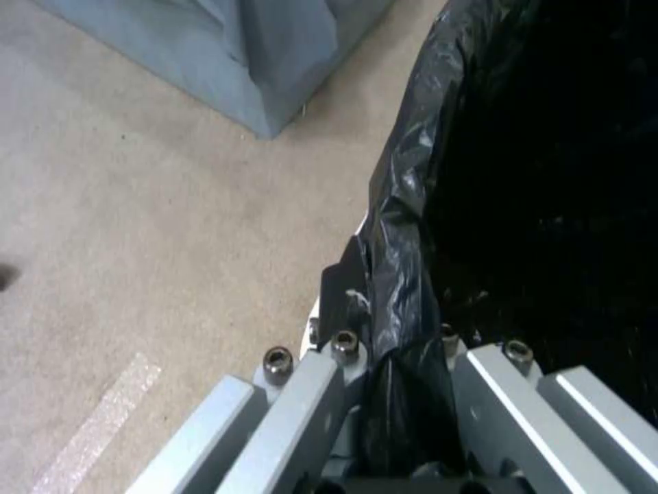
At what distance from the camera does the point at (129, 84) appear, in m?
about 0.742 m
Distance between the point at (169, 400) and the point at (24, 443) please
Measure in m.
about 0.182 m
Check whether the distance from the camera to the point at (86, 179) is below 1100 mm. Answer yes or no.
yes
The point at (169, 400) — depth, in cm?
about 41.9 cm
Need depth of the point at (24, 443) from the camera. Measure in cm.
about 41.4 cm
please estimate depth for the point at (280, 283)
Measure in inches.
about 18.9 in
